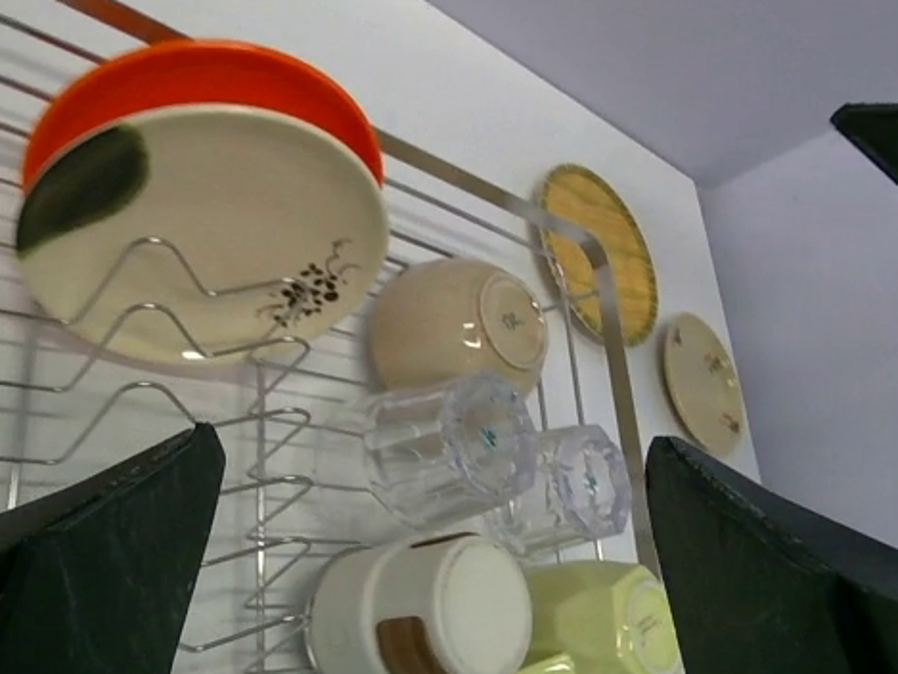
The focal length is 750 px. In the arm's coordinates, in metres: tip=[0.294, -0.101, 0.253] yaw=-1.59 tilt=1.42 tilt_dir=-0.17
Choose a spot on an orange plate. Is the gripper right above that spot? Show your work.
Orange plate: at (188, 71)
Where the gripper would land: (22, 590)
Offset right in the picture ≈ -0.030 m (measured in the arm's xy plane; from this camera angle, the point appears right of the landing spot)
Offset up in the picture ≈ 0.166 m
Picture right, in the arm's axes = (cos(yaw), sin(yaw)) = (cos(-1.59), sin(-1.59)) = (-0.019, -1.000)
Picture up, in the arm's axes = (-sin(yaw), cos(yaw)) = (1.000, -0.019)
Move = offset right × picture right + offset up × picture up = -0.030 × (-0.019, -1.000) + 0.166 × (1.000, -0.019) = (0.167, 0.027) m
Goal = tip + move = (0.294, -0.101) + (0.167, 0.027) = (0.461, -0.074) m
Distance to move = √(0.167² + 0.027²) = 0.169 m
Lined up (within 0.02 m)? 0.169 ≥ 0.02, so no
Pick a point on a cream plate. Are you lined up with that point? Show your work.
Cream plate: at (261, 200)
Where the gripper would land: (22, 590)
Offset right in the picture ≈ 0.019 m
Offset up in the picture ≈ 0.149 m
Picture right, in the arm's axes = (cos(yaw), sin(yaw)) = (cos(-1.59), sin(-1.59)) = (-0.019, -1.000)
Picture up, in the arm's axes = (-sin(yaw), cos(yaw)) = (1.000, -0.019)
Move = offset right × picture right + offset up × picture up = 0.019 × (-0.019, -1.000) + 0.149 × (1.000, -0.019) = (0.149, -0.022) m
Goal = tip + move = (0.294, -0.101) + (0.149, -0.022) = (0.443, -0.123) m
Distance to move = √(0.149² + (-0.022)²) = 0.151 m
Lined up (within 0.02 m)? 0.151 ≥ 0.02, so no
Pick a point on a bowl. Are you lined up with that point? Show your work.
Bowl: at (456, 316)
Where the gripper would land: (22, 590)
Offset right in the picture ≈ 0.158 m
Offset up in the picture ≈ 0.162 m
Picture right, in the arm's axes = (cos(yaw), sin(yaw)) = (cos(-1.59), sin(-1.59)) = (-0.019, -1.000)
Picture up, in the arm's axes = (-sin(yaw), cos(yaw)) = (1.000, -0.019)
Move = offset right × picture right + offset up × picture up = 0.158 × (-0.019, -1.000) + 0.162 × (1.000, -0.019) = (0.159, -0.161) m
Goal = tip + move = (0.294, -0.101) + (0.159, -0.161) = (0.453, -0.262) m
Distance to move = √(0.159² + (-0.161)²) = 0.226 m
Lined up (within 0.02 m)? 0.226 ≥ 0.02, so no
